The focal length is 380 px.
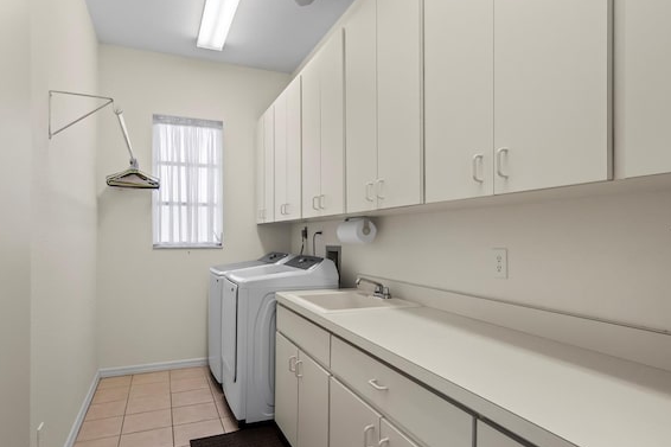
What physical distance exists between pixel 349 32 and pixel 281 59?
5.87 ft

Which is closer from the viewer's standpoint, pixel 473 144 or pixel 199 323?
pixel 473 144

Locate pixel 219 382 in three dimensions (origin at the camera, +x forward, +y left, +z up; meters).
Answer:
(3.00, 0.91, -1.25)

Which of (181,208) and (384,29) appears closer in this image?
(384,29)

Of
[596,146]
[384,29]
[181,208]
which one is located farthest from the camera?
[181,208]

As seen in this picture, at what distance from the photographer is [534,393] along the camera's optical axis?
0.86 m

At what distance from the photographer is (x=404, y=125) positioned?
157cm

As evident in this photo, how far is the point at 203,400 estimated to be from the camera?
283 cm

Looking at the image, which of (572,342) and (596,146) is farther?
(572,342)

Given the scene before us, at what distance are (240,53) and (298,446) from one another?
10.4 feet

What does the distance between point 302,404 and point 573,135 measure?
164cm

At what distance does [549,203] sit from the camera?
1.33 meters

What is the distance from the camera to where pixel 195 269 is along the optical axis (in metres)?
3.59

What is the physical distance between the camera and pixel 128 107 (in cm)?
337

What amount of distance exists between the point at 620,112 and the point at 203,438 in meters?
2.54

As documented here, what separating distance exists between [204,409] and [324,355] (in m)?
1.53

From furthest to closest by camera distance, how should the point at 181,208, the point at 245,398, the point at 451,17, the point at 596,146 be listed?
the point at 181,208 → the point at 245,398 → the point at 451,17 → the point at 596,146

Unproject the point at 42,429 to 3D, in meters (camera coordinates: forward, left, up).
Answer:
(1.64, 1.27, -0.89)

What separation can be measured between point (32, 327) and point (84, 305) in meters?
1.24

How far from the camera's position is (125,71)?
336 cm

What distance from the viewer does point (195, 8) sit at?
109 inches

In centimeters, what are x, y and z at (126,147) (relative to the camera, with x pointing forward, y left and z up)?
(336, 184, 66)

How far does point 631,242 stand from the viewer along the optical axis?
3.55 feet
